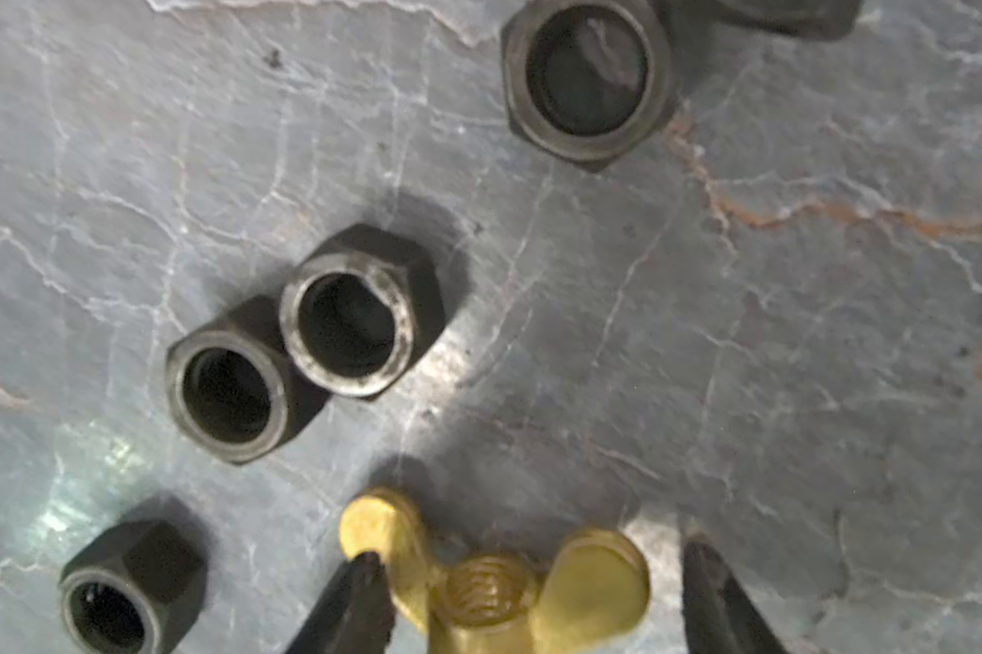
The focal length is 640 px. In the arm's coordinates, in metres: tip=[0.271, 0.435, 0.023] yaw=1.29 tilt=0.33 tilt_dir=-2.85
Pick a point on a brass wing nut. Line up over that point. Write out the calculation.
Brass wing nut: pixel (488, 614)
Spot straight below the gripper: (551, 602)
Offset right in the image ~ -0.008 m
Offset up in the image ~ 0.000 m
Image right, in the arm's axes = (cos(yaw), sin(yaw)) = (cos(1.29), sin(1.29)) = (0.277, 0.961)
Image up, in the arm's axes = (-sin(yaw), cos(yaw)) = (-0.961, 0.277)
Move = offset right * image right + offset up * image up = -0.008 * (0.277, 0.961) + 0.000 * (-0.961, 0.277) = (-0.002, -0.008) m
Goal = tip + move = (0.271, 0.435) + (-0.002, -0.008) = (0.269, 0.427) m
Distance to move = sqrt((-0.002)**2 + (-0.008)**2) = 0.008 m
Lined up already (within 0.02 m)? 0.008 < 0.02, so yes
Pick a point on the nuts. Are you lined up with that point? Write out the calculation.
Nuts: pixel (346, 310)
Spot straight below the gripper: (551, 602)
Offset right in the image ~ -0.034 m
Offset up in the image ~ 0.038 m
Image right, in the arm's axes = (cos(yaw), sin(yaw)) = (cos(1.29), sin(1.29)) = (0.277, 0.961)
Image up, in the arm's axes = (-sin(yaw), cos(yaw)) = (-0.961, 0.277)
Move = offset right * image right + offset up * image up = -0.034 * (0.277, 0.961) + 0.038 * (-0.961, 0.277) = (-0.046, -0.022) m
Goal = tip + move = (0.271, 0.435) + (-0.046, -0.022) = (0.225, 0.413) m
Distance to move = sqrt((-0.046)**2 + (-0.022)**2) = 0.051 m
Lined up (within 0.02 m)? 0.051 >= 0.02, so no
